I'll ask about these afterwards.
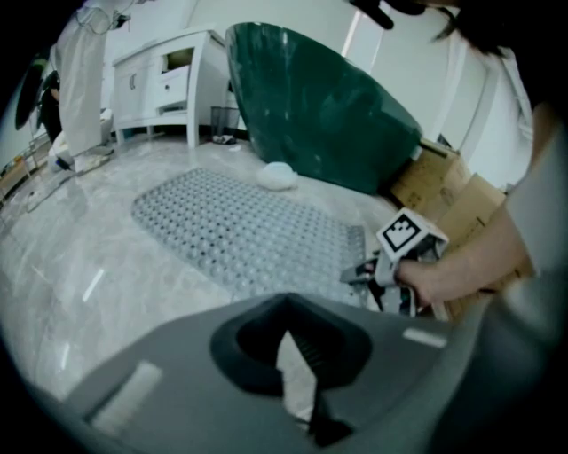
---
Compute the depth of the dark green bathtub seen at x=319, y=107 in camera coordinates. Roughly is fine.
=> 0.42 meters
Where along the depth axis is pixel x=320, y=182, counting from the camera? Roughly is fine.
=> 0.70 meters
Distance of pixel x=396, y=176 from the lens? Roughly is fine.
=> 0.82 meters
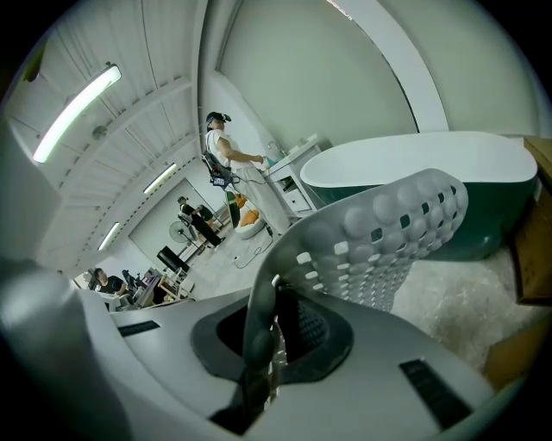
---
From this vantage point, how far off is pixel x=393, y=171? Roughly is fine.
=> 0.67 meters
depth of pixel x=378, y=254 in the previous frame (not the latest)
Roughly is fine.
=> 0.20 meters
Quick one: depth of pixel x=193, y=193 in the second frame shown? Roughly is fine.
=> 4.48 meters
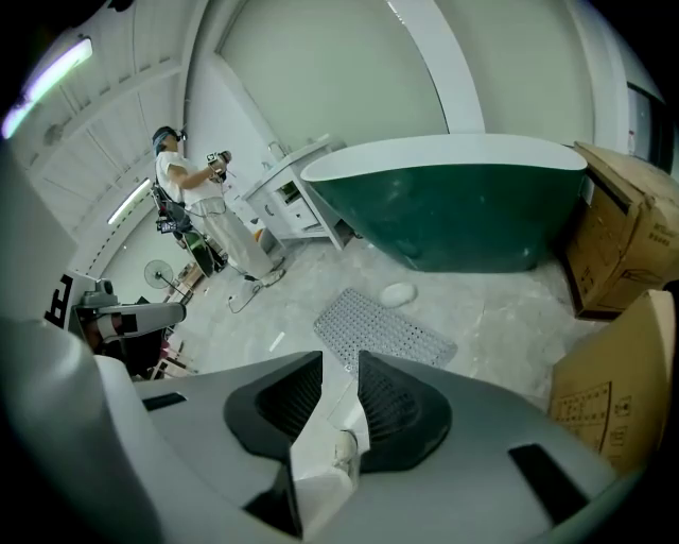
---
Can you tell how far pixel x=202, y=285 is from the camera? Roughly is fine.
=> 3.27 meters
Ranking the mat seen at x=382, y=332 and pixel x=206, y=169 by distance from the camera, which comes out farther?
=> Pixel x=206, y=169
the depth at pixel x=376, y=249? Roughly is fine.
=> 1.14 meters
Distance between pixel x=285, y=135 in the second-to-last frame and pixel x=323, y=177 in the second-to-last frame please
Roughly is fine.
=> 1.08 meters
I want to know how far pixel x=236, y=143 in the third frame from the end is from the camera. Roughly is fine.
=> 0.93 meters
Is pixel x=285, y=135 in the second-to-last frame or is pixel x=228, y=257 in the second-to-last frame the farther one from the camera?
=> Pixel x=228, y=257 in the second-to-last frame
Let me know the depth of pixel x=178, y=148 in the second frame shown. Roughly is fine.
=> 2.92 meters
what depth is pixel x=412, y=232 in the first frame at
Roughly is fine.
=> 0.14 meters
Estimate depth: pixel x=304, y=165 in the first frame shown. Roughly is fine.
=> 0.64 meters
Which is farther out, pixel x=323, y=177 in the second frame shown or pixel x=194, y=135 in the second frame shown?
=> Pixel x=194, y=135 in the second frame shown
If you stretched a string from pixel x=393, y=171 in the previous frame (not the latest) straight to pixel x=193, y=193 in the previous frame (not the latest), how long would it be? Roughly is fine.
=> 5.55 meters
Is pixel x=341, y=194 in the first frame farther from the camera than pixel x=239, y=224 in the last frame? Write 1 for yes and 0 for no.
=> 0
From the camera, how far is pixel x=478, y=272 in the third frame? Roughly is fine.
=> 0.65 meters
